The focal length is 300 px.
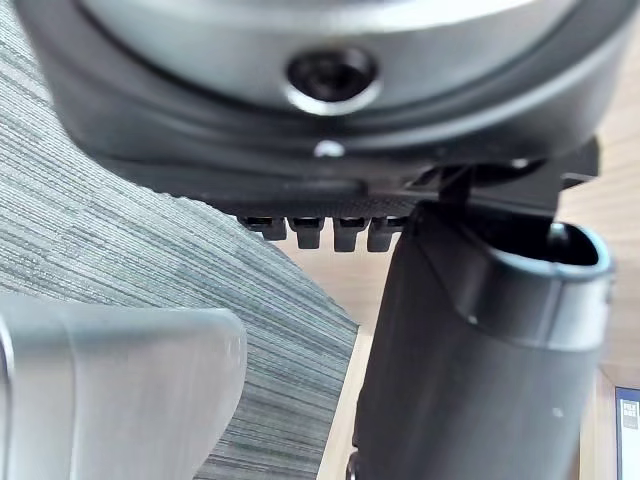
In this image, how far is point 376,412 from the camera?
66 millimetres

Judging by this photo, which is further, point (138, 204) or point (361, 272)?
point (361, 272)

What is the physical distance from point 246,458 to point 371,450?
23.57 inches

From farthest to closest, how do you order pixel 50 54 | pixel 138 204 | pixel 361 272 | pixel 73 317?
pixel 361 272, pixel 138 204, pixel 73 317, pixel 50 54

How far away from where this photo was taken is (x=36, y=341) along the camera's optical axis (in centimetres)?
10.3

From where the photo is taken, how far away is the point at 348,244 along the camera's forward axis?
0.142m

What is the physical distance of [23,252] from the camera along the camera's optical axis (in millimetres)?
365

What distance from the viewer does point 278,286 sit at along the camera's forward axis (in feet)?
1.980

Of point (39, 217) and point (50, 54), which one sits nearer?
point (50, 54)

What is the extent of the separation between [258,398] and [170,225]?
13.74 inches

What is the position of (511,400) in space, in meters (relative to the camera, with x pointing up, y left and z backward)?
(-0.022, -0.027, -0.046)

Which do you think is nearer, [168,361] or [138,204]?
[168,361]

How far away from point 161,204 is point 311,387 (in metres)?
0.462

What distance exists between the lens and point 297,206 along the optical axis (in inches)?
3.05

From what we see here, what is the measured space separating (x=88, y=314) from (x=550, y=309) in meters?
0.162

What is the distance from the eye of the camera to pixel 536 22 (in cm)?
4.0

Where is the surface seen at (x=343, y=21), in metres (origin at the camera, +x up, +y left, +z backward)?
(0.031, -0.001, -0.039)

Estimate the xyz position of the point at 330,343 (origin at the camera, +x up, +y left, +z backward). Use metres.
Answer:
(-0.196, 0.006, -0.687)

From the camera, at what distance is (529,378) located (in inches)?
1.77

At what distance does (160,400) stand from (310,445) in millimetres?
588

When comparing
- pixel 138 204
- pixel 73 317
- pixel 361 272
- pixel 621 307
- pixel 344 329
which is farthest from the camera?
pixel 344 329

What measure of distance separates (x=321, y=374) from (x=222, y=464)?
24.2 centimetres

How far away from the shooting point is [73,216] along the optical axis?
1.308 ft
